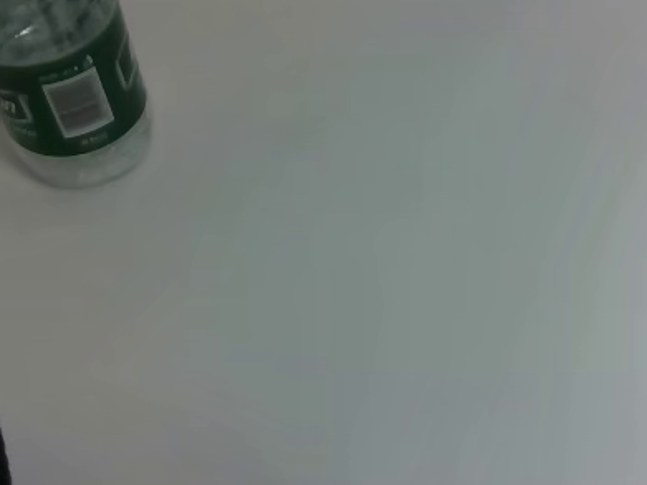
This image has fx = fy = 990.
Camera-to-point at (118, 181) range (cm)? The point at (118, 181) sits about 41.5cm away.
Which one's nearer, the point at (267, 191) or the point at (95, 467)? It looks like the point at (95, 467) is nearer.
Distance of the point at (336, 113) from the lens (cm)? Estimated at 43.1cm.
How far from the camera would you say the point at (379, 76) is (cm)? Looks like 44.3cm.
What is the depth value of the point at (581, 174) (cm)? About 40.6cm from the camera.
Need depth of the point at (100, 158) from the camera. I need it in cm. Around 39.8cm.
